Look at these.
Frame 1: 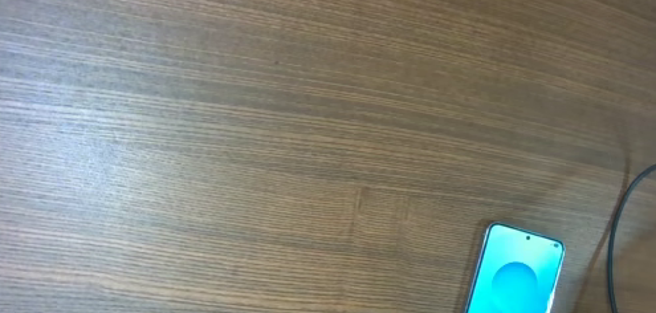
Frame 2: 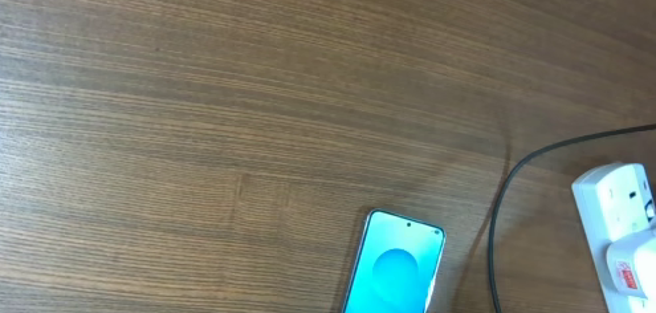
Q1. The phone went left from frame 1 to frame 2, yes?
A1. yes

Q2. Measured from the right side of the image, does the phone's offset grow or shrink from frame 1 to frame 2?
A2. grow

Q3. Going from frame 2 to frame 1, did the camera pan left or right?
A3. left

